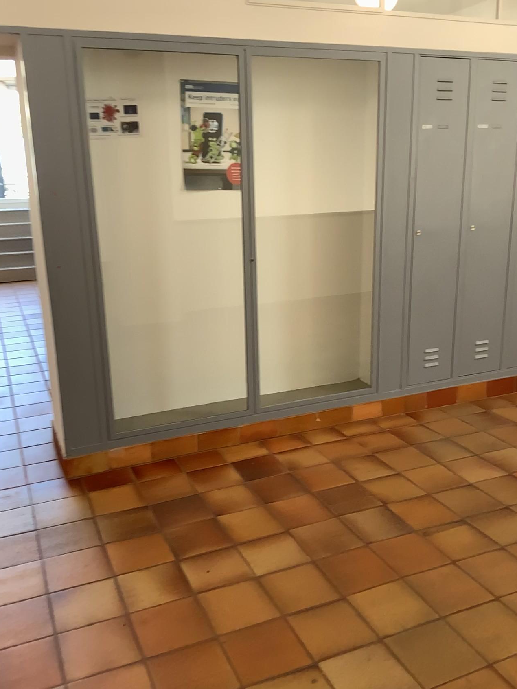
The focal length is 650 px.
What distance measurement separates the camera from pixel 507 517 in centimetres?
296

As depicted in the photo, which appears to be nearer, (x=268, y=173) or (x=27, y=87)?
(x=27, y=87)

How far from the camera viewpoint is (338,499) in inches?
124

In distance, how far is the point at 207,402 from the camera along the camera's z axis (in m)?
4.10

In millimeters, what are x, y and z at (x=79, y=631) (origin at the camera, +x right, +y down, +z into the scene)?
(-629, 1007, 2320)

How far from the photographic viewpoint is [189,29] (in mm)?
3103

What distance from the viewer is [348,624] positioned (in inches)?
91.0

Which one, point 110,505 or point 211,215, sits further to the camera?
point 211,215

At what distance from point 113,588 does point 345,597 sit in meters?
0.89

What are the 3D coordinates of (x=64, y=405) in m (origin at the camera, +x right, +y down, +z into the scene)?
(-1.01, 0.32, 3.41)

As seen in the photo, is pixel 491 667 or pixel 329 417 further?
pixel 329 417

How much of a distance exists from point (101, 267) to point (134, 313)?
1.10 ft

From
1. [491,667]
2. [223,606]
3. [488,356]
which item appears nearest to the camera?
[491,667]

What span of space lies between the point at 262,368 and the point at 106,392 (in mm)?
1082

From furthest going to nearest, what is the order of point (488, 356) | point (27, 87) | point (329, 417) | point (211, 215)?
point (488, 356) > point (329, 417) > point (211, 215) > point (27, 87)

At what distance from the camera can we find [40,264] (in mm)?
3198

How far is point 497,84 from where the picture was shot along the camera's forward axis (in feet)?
12.9

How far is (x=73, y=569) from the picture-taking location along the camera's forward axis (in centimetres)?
267

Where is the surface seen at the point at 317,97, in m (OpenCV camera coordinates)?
(0.36, -1.50, 3.89)

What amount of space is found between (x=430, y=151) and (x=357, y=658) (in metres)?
2.87

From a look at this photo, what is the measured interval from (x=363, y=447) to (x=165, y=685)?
6.38 ft

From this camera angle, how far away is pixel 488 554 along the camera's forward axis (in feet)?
8.84

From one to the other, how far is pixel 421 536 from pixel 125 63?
9.09ft
